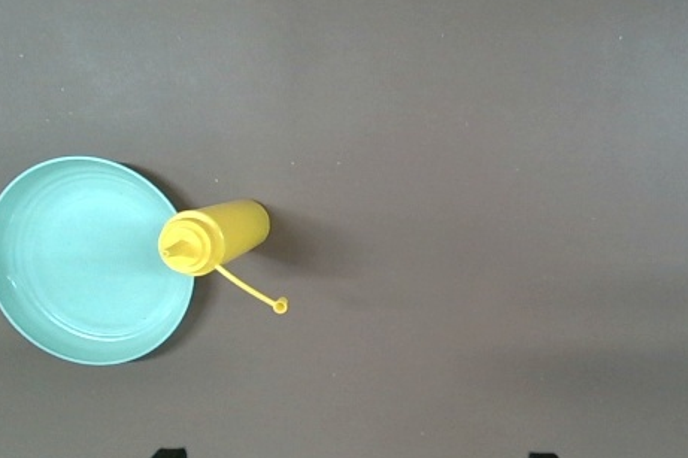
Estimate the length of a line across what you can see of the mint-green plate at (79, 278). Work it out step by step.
Real size: about 19.7 cm
Edges: (59, 159), (112, 363)
Size in the image = sqrt((112 - 59)^2 + (363 - 159)^2) = 211 px
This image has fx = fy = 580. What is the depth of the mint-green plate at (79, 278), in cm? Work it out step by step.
Depth = focal length * real size / size in the image = 580 * 19.7 / 211 = 54.2 cm
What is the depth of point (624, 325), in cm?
55.9
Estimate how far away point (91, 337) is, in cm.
56.3
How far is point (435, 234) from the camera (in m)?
0.548
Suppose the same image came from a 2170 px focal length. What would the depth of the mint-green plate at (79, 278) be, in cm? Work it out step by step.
Depth = focal length * real size / size in the image = 2170 * 19.7 / 211 = 202.6 cm
